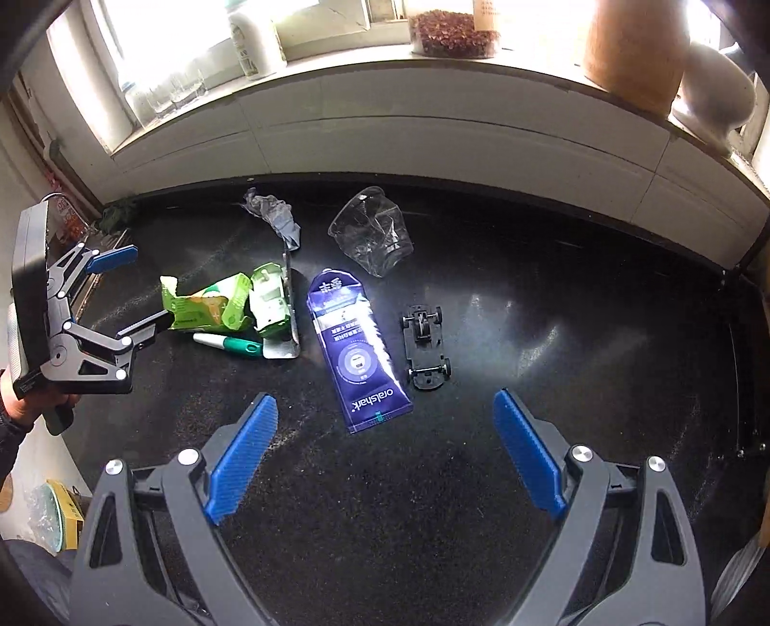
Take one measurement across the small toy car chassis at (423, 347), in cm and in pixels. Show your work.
Real size ≈ 3.2 cm
Edge pixels: (404, 350), (442, 345)
Size in pixels = √((442 - 404)² + (350 - 345)²) = 38 px
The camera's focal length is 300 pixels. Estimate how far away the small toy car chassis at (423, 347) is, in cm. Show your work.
Depth = focal length × real size / size in pixels = 300 × 3.2 / 38 = 25.3 cm
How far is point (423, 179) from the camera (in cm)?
29.1
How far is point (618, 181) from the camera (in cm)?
19.9
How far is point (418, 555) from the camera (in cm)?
16.7
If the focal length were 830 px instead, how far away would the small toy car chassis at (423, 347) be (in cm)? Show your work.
Depth = focal length × real size / size in pixels = 830 × 3.2 / 38 = 69.9 cm
